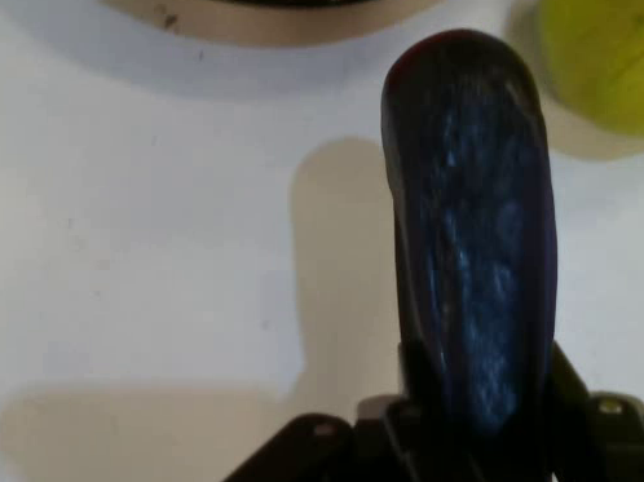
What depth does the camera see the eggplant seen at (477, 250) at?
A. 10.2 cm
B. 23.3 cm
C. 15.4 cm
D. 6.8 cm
C. 15.4 cm
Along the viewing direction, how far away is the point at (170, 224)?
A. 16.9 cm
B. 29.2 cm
B. 29.2 cm
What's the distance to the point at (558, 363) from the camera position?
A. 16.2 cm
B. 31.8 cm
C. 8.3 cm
A. 16.2 cm
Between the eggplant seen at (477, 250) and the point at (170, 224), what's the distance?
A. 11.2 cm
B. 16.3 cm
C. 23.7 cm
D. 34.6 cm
B. 16.3 cm
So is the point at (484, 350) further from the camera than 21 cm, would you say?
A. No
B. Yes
A. No
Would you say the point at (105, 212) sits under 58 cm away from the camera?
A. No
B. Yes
B. Yes
